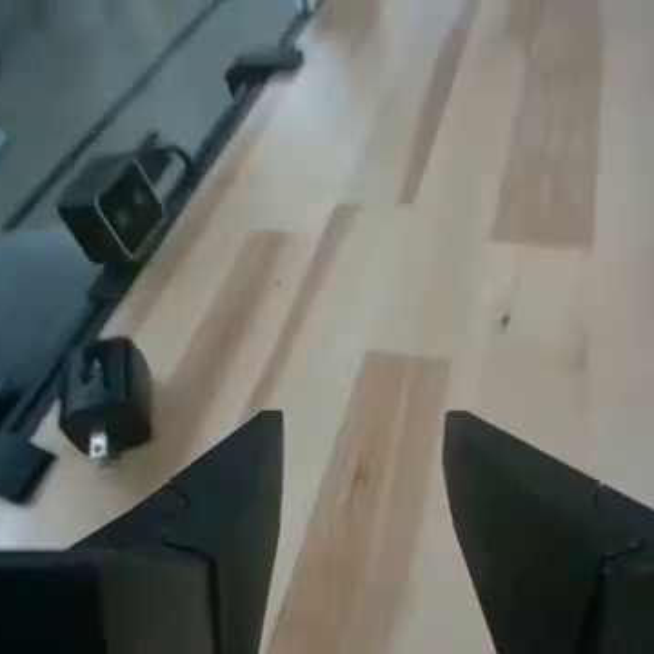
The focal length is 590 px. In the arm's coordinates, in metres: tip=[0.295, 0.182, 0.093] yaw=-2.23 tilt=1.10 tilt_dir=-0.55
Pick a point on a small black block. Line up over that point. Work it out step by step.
Small black block: at (108, 398)
Going straight down, the gripper lands at: (412, 615)
Offset right in the image ≈ -0.110 m
Offset up in the image ≈ 0.079 m
Image right, in the arm's axes = (cos(yaw), sin(yaw)) = (cos(-2.23), sin(-2.23)) = (-0.612, -0.790)
Image up, in the arm's axes = (-sin(yaw), cos(yaw)) = (0.790, -0.612)
Move = offset right × image right + offset up × image up = -0.110 × (-0.612, -0.790) + 0.079 × (0.790, -0.612) = (0.130, 0.039) m
Goal = tip + move = (0.295, 0.182) + (0.130, 0.039) = (0.425, 0.221) m
Length of the move = √(0.130² + 0.039²) = 0.136 m
Lined up to begin with (within 0.02 m)? 0.136 ≥ 0.02, so no
